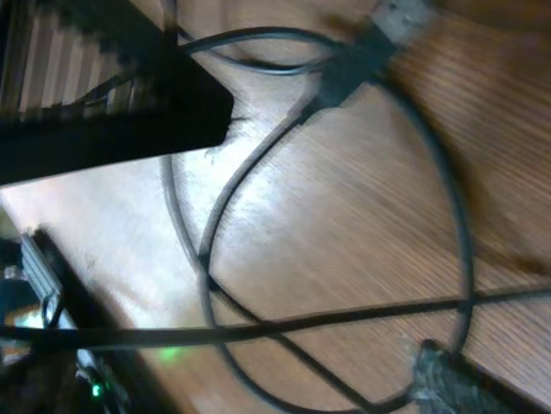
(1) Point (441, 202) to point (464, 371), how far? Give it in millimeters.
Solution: 70
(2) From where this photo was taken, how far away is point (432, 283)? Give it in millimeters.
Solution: 144
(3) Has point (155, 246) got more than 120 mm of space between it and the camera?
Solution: yes
